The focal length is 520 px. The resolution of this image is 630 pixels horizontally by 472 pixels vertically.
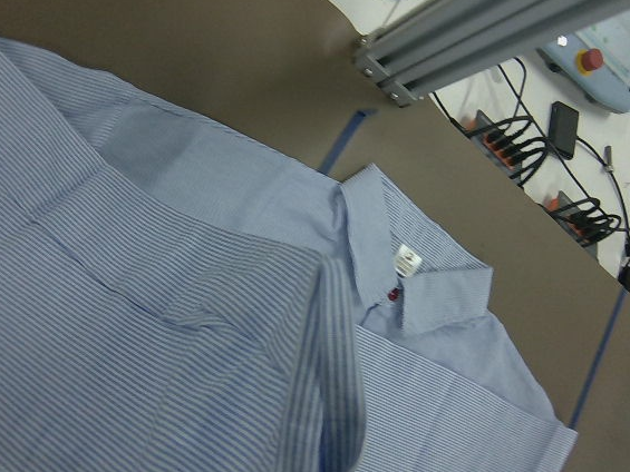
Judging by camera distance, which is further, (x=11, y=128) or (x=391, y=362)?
(x=391, y=362)

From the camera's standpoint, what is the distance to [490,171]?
20.56 inches

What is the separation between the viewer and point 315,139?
428 millimetres

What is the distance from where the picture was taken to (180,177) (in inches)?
14.72

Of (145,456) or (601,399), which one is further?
(601,399)

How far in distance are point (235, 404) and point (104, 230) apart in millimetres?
145

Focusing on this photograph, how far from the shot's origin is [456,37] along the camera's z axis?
0.36 metres

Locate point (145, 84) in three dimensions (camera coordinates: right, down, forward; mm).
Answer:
(-120, -108, 366)

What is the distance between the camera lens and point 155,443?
289 mm

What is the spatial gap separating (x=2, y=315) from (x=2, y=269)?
0.092 ft

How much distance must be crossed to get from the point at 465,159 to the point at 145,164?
0.30 m

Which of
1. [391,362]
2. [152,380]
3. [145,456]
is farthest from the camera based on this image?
[391,362]

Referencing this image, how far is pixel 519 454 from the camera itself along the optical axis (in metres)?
0.52

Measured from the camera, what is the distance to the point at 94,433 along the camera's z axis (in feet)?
0.96

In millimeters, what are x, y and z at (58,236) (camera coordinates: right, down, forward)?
(-165, 0, 332)

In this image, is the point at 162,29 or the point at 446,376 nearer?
the point at 162,29

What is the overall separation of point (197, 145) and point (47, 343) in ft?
0.55

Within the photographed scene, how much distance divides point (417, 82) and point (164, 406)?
314 mm

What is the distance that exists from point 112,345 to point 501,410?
0.38 meters

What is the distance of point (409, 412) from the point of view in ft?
1.50

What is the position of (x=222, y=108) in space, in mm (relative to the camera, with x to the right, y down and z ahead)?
(-70, -97, 392)

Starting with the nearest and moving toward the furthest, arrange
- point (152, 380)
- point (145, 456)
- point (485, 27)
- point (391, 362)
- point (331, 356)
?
point (331, 356) < point (145, 456) < point (152, 380) < point (485, 27) < point (391, 362)

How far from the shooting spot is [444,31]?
366 mm
